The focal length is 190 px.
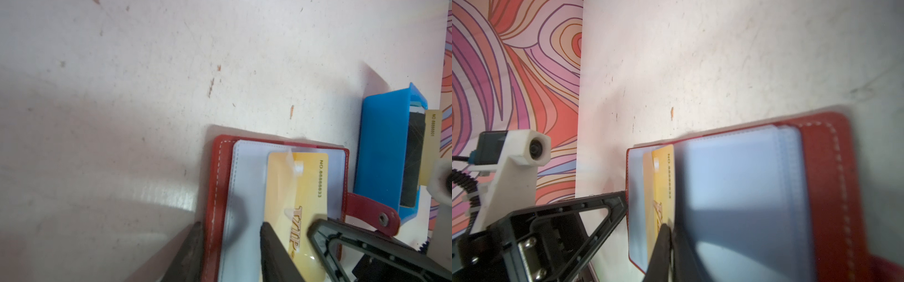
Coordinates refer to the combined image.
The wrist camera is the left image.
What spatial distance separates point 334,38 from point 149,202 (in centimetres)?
18.5

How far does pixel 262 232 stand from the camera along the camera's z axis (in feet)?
0.30

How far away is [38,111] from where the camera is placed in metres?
0.06

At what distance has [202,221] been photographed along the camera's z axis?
10.2cm

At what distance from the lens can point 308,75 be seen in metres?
0.14

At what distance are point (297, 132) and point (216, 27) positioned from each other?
0.289ft

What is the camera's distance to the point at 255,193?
105mm

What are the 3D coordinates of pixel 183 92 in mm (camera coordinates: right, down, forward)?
(-20, -22, 88)

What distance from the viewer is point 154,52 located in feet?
0.26

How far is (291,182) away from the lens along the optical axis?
0.392 feet

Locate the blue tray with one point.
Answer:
(382,152)

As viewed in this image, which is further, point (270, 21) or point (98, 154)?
point (270, 21)

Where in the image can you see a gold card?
(296, 196)

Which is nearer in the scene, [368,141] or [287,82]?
[287,82]

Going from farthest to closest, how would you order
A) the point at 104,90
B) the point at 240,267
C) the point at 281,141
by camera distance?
the point at 281,141 → the point at 240,267 → the point at 104,90

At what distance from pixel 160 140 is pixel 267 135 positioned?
2.65 inches

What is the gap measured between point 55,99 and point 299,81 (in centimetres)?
13.6

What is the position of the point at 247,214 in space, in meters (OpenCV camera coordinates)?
(0.012, 0.038, 0.104)

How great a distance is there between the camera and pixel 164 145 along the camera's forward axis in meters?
0.09
